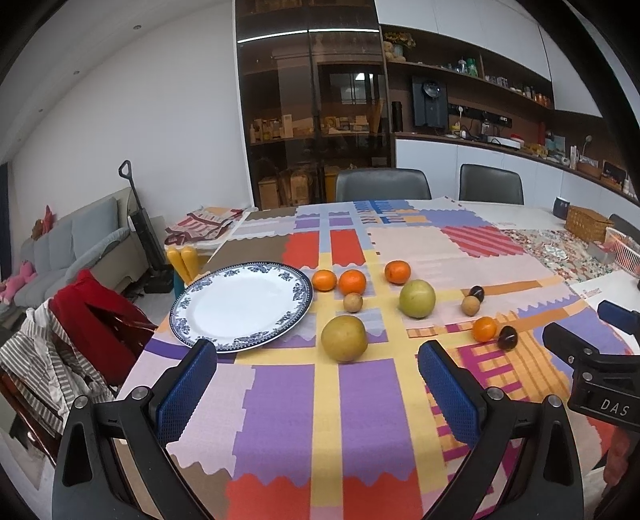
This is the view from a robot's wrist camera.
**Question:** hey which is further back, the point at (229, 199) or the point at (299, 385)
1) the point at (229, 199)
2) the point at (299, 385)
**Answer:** 1) the point at (229, 199)

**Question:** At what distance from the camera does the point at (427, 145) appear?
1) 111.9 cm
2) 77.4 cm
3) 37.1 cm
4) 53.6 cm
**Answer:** 1) 111.9 cm

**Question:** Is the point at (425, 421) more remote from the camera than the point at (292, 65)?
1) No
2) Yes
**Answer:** 1) No

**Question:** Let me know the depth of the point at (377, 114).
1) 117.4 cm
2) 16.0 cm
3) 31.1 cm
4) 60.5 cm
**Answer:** 1) 117.4 cm

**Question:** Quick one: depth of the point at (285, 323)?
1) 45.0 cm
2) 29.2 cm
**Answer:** 2) 29.2 cm

